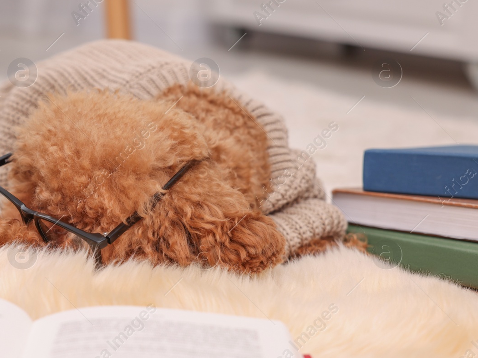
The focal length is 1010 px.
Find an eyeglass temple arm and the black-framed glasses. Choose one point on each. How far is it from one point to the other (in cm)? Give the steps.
Eyeglass temple arm: at (155, 198), depth ≈ 74.4 cm
Black-framed glasses: at (58, 224), depth ≈ 74.2 cm
Offset in the image plane ≈ 7.4 cm
Depth offset = 74.4 - 74.2 = 0.2 cm
Straight-line distance = sqrt(offset in the image plane^2 + depth offset^2) = sqrt(7.4^2 + 0.2^2) = 7.4 cm
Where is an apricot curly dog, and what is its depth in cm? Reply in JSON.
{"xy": [133, 168], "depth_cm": 73.9}
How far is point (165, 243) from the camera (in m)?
0.754
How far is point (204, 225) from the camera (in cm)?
73.9
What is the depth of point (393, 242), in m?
0.862
